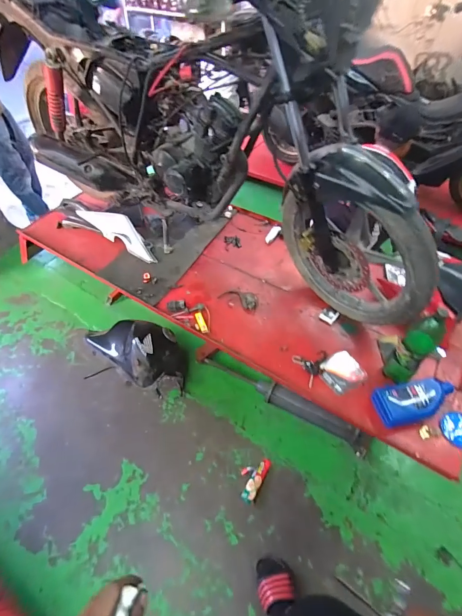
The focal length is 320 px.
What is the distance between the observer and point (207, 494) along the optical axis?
4.257ft

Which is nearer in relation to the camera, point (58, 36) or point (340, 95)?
point (340, 95)

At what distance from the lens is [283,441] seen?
1408 millimetres

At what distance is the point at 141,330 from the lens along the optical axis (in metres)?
1.425

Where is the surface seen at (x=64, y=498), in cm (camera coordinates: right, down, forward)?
(-66.9, 76.4, 129.9)

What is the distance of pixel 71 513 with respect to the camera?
127.2cm

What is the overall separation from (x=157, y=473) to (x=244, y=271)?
0.920 metres

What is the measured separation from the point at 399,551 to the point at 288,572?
1.517 ft

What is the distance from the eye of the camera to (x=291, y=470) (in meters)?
1.319

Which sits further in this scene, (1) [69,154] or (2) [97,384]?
(2) [97,384]

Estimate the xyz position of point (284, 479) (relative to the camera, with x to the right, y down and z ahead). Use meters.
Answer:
(0.212, 0.685, 1.294)

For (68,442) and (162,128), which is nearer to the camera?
(162,128)

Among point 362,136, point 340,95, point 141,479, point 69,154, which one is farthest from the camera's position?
point 362,136

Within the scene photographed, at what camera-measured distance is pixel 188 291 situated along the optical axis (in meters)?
1.297

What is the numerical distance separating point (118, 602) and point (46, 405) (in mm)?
1427

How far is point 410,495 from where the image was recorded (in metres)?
1.288

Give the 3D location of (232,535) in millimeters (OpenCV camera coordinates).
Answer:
(4, 840, 1199)

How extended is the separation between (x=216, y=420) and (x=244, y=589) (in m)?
0.595

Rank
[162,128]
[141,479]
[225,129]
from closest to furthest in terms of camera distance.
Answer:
[225,129] < [162,128] < [141,479]

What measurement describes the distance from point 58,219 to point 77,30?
0.782m

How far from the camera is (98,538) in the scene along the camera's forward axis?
1221mm

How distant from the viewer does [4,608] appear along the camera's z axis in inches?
38.95

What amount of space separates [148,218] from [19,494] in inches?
51.44
